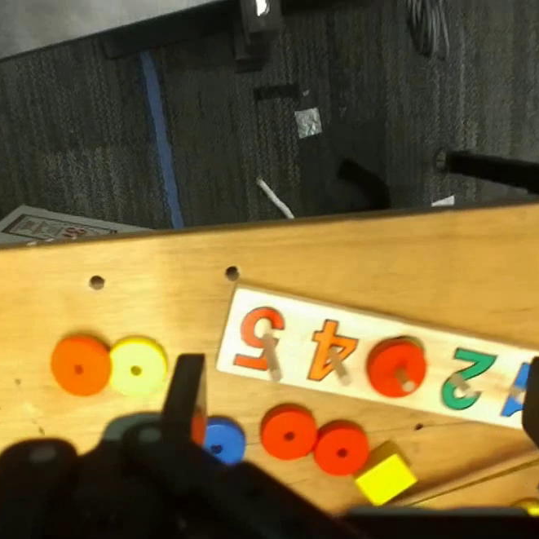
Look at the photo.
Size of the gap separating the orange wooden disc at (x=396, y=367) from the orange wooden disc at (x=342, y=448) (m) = 0.03
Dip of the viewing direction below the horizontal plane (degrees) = 73
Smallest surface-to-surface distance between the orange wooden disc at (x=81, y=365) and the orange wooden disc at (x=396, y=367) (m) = 0.15
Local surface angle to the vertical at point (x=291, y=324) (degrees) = 89
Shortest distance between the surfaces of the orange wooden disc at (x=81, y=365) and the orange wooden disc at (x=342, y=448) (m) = 0.14
